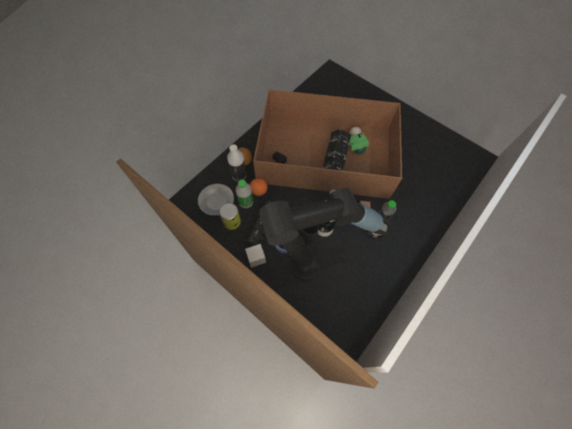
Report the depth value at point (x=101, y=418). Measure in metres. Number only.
1.72
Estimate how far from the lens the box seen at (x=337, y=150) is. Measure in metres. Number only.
1.44
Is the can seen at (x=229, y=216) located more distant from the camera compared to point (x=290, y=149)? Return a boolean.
False
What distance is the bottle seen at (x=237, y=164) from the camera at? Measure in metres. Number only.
1.38
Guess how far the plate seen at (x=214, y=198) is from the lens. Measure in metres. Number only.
1.46
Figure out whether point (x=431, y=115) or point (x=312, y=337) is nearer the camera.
point (x=312, y=337)
